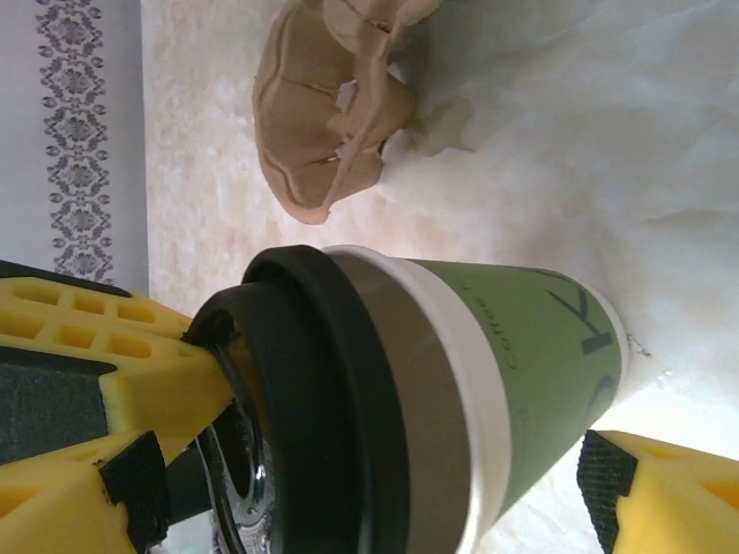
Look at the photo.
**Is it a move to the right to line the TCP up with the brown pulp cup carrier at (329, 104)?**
No.

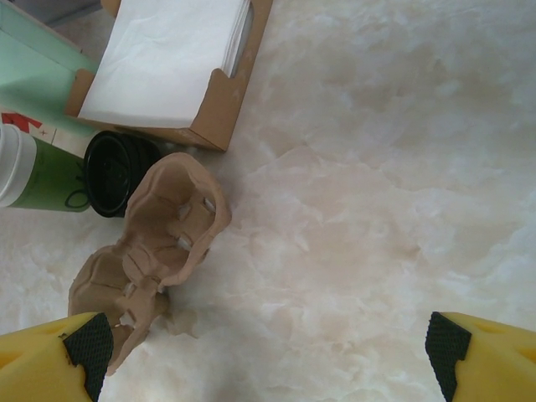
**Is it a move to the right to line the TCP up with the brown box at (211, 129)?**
No.

